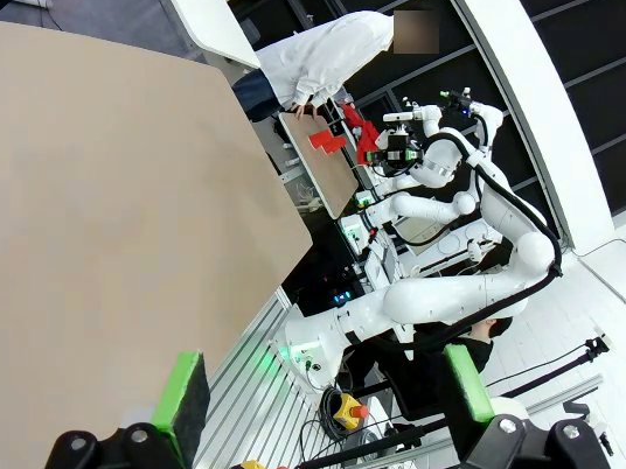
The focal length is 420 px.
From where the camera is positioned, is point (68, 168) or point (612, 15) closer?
point (68, 168)

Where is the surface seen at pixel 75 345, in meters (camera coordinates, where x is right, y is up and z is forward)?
(-0.248, -0.114, 0.383)

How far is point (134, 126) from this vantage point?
655 millimetres

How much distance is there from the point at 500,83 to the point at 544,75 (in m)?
0.433

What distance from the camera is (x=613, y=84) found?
125.70 inches

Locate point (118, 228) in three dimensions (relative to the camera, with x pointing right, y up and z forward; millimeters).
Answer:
(-260, 9, 527)

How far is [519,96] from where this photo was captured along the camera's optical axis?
3.342 metres

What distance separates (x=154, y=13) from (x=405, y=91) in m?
2.435

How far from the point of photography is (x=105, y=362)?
410 millimetres

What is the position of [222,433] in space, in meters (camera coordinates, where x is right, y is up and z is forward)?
(-0.170, -0.367, 0.714)

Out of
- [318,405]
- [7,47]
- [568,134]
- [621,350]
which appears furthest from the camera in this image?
[568,134]

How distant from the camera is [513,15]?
10.327 feet

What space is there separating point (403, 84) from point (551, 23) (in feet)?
5.175

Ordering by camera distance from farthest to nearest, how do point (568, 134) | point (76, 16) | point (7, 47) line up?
1. point (568, 134)
2. point (76, 16)
3. point (7, 47)

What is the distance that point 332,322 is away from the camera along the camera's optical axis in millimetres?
1065

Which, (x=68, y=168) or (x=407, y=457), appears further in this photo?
(x=407, y=457)

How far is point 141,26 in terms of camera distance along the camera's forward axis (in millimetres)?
1916

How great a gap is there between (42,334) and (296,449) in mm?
714

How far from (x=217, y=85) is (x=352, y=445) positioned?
1067 millimetres

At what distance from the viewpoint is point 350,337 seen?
3.518ft

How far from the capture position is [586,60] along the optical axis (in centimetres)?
318.1

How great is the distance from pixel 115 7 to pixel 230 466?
89.49 inches
